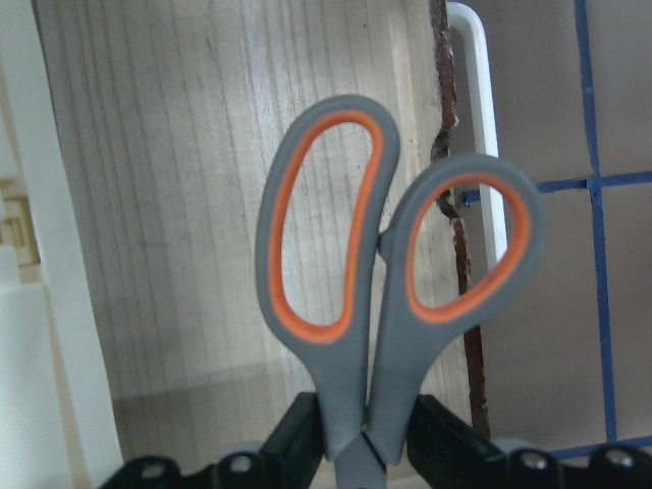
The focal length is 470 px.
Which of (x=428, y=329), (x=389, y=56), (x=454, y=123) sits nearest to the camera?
(x=428, y=329)

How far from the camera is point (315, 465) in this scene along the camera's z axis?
0.138 m

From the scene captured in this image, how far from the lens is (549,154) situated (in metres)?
0.406

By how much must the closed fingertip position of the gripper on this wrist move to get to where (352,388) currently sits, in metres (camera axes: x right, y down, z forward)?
(-0.004, -0.014, -0.017)

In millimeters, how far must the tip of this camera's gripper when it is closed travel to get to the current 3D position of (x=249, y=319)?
134

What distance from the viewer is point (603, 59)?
1.319ft

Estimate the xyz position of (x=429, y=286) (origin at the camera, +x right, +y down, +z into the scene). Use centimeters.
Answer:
(5.4, 2.2, 25.2)

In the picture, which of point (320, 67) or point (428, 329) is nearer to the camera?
point (428, 329)

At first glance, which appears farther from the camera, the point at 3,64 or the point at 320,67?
the point at 320,67

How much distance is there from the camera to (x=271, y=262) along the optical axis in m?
0.141

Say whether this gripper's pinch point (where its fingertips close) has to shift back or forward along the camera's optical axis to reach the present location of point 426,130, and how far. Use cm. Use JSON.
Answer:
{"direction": "forward", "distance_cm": 7.6}

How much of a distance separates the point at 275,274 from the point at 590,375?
1.301 ft

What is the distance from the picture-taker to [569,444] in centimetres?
43.2

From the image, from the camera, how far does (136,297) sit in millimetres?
271

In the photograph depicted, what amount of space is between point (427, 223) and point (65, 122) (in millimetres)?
204

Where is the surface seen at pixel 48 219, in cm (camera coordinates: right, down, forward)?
(-9.7, -0.9, 16.4)

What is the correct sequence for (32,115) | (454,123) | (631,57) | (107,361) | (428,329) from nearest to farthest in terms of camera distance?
1. (428,329)
2. (32,115)
3. (454,123)
4. (107,361)
5. (631,57)

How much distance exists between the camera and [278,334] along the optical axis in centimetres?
14.1

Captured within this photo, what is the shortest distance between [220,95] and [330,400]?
0.193m

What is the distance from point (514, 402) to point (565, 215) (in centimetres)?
17.3

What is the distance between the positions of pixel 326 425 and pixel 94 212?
19.1cm

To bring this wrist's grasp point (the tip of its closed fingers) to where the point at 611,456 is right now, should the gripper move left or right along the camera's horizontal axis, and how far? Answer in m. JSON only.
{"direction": "right", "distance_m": 0.047}

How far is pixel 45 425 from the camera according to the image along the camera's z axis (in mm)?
152

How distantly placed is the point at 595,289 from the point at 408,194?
358 mm

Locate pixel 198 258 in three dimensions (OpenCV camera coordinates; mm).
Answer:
(-75, 8, 274)

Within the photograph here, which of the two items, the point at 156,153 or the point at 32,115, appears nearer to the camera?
the point at 32,115

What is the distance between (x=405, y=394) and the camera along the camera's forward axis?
143 millimetres
